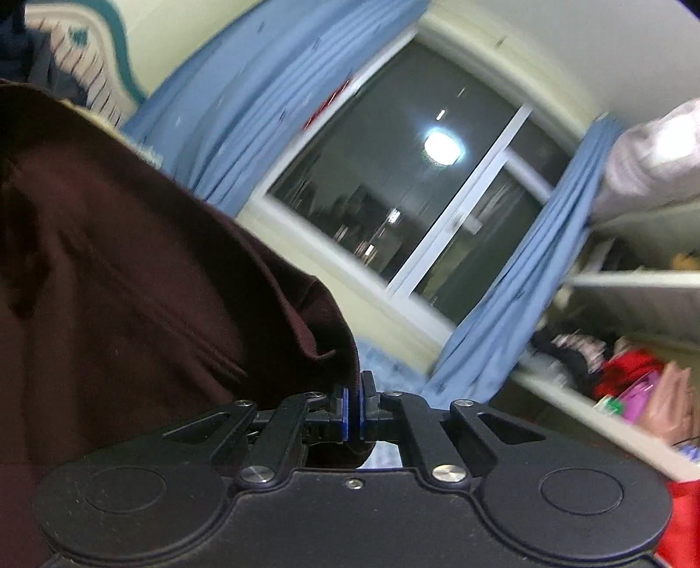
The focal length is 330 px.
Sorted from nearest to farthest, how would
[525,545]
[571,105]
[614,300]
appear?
[525,545] → [614,300] → [571,105]

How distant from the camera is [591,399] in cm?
79.1

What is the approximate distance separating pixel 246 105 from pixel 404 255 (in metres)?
1.054

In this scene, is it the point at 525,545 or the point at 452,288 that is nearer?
the point at 525,545

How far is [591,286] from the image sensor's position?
3.569 feet

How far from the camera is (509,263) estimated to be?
1265 mm

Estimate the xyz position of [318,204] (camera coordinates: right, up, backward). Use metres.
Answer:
(-0.184, 0.473, -1.540)

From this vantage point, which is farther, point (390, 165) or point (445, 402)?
point (390, 165)

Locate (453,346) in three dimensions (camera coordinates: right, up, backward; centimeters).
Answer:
(38.7, -17.7, -125.9)

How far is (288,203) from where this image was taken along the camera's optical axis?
1.535 m

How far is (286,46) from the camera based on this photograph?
1241 millimetres

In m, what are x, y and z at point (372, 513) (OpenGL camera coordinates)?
(0.003, -0.036, -0.048)

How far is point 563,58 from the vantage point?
1.158 meters

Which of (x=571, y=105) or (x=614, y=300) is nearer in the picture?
(x=614, y=300)

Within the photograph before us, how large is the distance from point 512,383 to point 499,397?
77 mm

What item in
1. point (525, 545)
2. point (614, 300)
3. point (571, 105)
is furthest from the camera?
point (571, 105)

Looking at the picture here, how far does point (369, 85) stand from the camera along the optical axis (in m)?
1.513

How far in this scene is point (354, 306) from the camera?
1.443 metres

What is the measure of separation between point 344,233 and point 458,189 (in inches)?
24.19

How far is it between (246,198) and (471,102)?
1.324 m

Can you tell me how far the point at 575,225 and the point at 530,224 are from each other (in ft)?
1.116

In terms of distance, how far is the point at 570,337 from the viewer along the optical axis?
3.374 ft

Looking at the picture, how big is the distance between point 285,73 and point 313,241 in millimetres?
827
